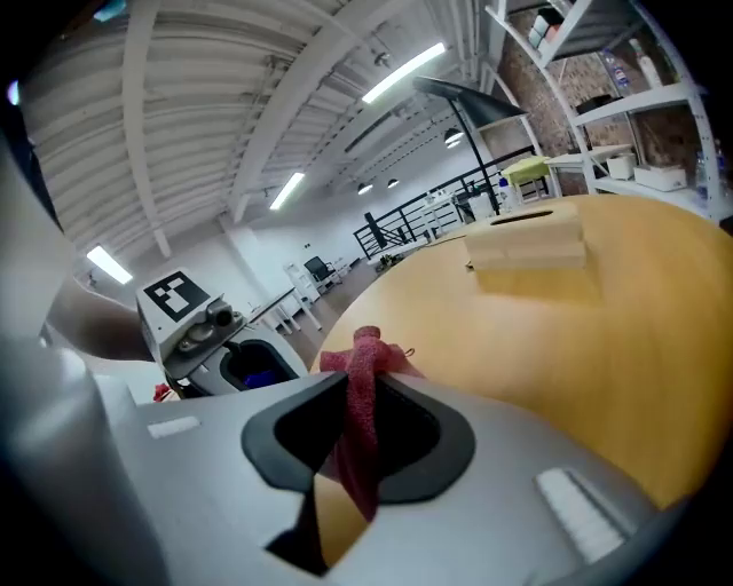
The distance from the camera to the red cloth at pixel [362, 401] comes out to 0.09 m.
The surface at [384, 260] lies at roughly 3.41 m from the camera.
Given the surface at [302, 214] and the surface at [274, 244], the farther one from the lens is the surface at [302, 214].
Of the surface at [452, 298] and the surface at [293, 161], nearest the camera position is the surface at [452, 298].
